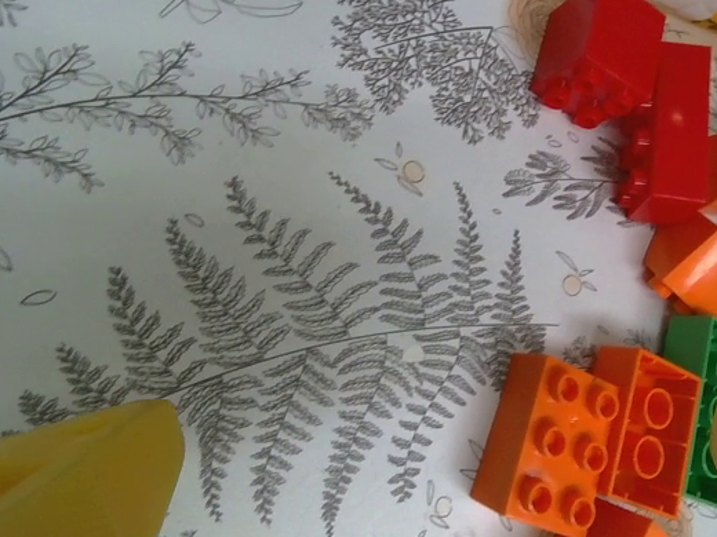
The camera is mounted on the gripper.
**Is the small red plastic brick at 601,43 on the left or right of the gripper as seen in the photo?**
Right.

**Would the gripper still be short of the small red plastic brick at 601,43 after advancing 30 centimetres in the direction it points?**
No.

